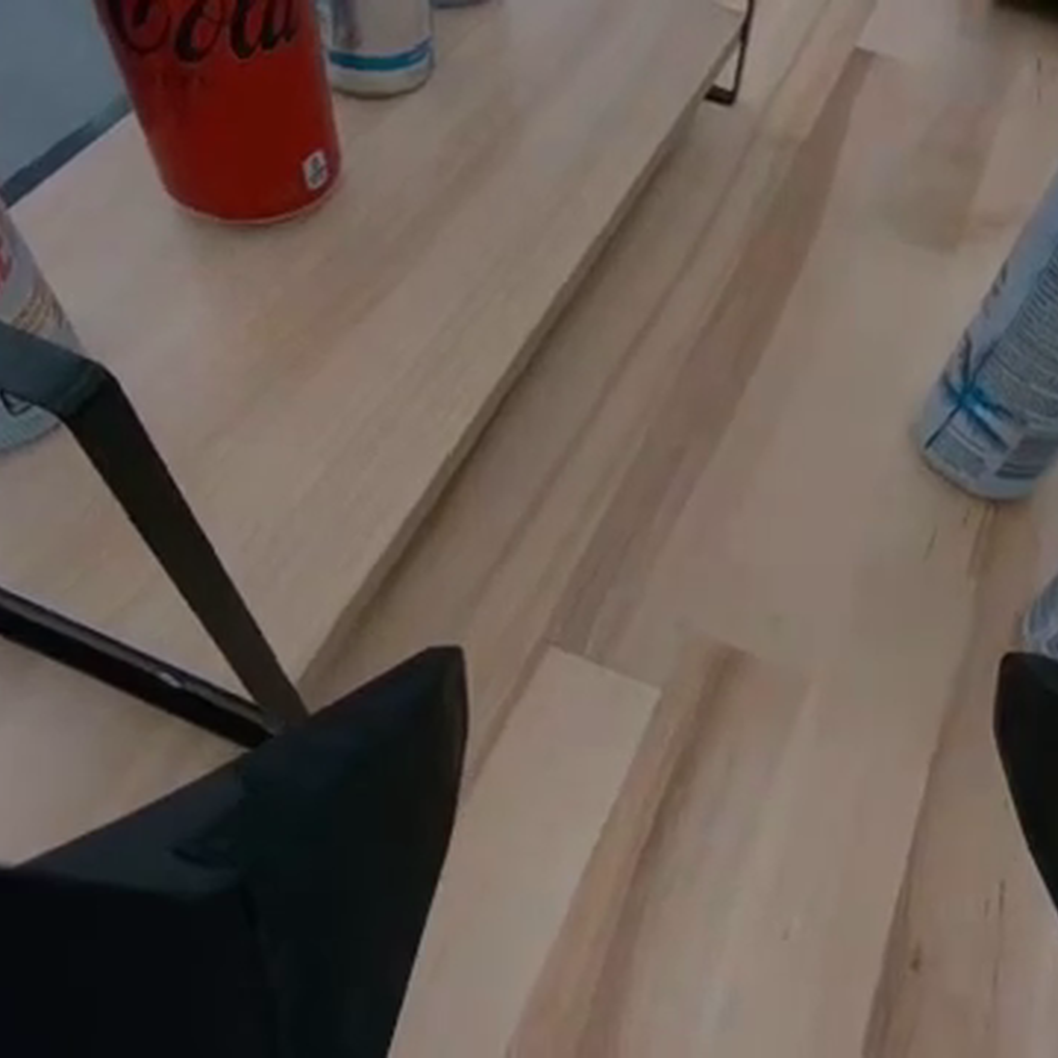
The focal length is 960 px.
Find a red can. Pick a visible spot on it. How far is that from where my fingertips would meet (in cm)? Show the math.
Where the fingertips would meet: pixel (756, 705), depth ≈ 11.0 cm
Red can: pixel (221, 57), depth ≈ 29.7 cm
Forward = object depth - fingertip depth = 29.7 - 11.0 = 18.7 cm
Right of the fingertips ≈ -15.1 cm
Down from the fingertips ≈ -17.1 cm
Straight-line distance = √(forward² + right² + down²) = √(18.7² + (-15.1)² + (-17.1)²) = 29.5 cm
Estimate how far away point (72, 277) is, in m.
0.332
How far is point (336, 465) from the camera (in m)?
0.305
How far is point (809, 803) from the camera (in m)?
0.311
